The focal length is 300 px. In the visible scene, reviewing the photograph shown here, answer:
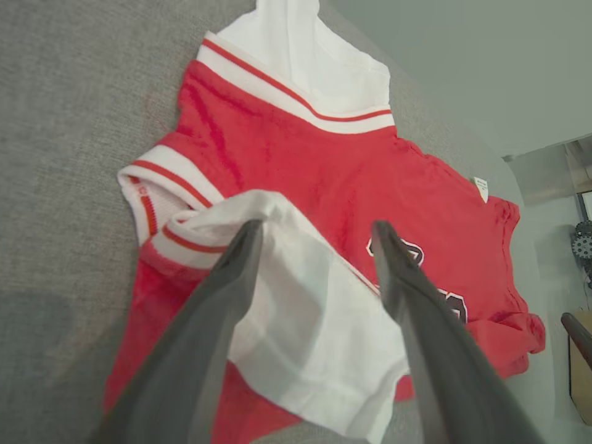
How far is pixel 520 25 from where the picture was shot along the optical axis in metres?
0.574

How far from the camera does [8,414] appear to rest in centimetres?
9.7

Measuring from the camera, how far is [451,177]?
1.039ft

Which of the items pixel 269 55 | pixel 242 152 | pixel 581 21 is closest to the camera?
pixel 242 152

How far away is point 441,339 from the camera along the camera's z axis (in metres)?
0.064

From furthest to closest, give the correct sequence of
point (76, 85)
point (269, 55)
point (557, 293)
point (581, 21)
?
point (557, 293) > point (581, 21) > point (269, 55) > point (76, 85)

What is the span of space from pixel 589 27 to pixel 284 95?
0.799 meters

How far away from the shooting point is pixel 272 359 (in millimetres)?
114

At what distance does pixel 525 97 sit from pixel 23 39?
1.016m

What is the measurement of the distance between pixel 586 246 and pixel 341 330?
137.35 inches

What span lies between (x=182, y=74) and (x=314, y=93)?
0.295 feet

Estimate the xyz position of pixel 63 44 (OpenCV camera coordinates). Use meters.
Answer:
(-0.098, -0.075, 0.123)

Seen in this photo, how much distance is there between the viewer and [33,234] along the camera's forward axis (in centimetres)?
10.8

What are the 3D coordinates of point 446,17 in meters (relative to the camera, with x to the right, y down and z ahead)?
(0.308, -0.421, 0.581)

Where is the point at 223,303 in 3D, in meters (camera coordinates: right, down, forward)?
(-0.018, 0.020, 0.076)

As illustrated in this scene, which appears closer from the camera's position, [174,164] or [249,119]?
[174,164]

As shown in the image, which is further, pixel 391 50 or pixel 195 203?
pixel 391 50

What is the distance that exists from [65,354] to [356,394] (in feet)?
0.373

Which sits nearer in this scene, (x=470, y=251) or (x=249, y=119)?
(x=249, y=119)

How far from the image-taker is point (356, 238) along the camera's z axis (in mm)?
203

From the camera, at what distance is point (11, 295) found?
102mm

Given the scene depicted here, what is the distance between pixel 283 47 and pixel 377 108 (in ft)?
0.292

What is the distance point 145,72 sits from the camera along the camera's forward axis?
14.2 centimetres
